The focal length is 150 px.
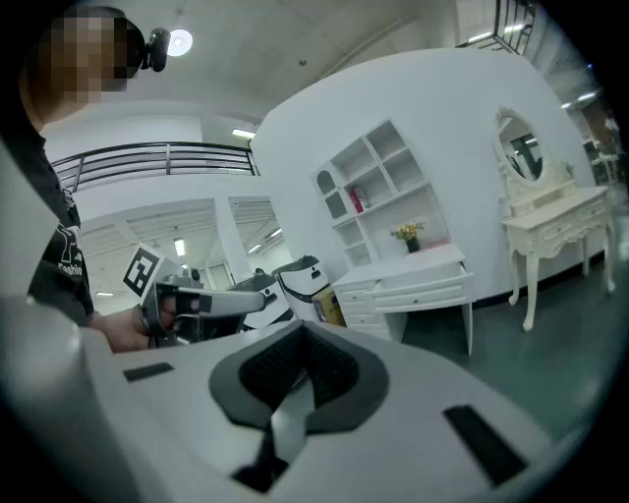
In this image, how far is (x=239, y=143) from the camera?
13.114 feet

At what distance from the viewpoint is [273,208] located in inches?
99.78

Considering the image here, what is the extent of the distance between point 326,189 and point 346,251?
70.3 centimetres

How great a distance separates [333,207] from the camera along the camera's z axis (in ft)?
4.936

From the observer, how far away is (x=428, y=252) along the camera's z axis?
0.974 m

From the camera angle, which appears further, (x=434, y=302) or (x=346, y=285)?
(x=346, y=285)

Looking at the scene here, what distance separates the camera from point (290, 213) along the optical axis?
2.276m

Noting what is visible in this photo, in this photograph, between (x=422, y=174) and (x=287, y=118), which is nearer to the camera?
(x=422, y=174)

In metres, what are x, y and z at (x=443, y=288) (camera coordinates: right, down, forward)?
(0.654, 0.182, 0.566)

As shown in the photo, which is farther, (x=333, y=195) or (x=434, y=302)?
(x=333, y=195)

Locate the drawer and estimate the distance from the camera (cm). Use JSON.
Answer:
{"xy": [422, 286], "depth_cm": 63.3}

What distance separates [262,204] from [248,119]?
111.80 inches

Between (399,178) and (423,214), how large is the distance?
41.0 cm

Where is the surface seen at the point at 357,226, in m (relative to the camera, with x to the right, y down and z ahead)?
(0.545, -0.278, 1.627)

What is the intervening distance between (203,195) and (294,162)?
1.384 metres

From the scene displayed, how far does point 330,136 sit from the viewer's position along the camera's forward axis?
4.973ft

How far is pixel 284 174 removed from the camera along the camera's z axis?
2166 mm

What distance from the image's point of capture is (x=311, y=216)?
2019 mm
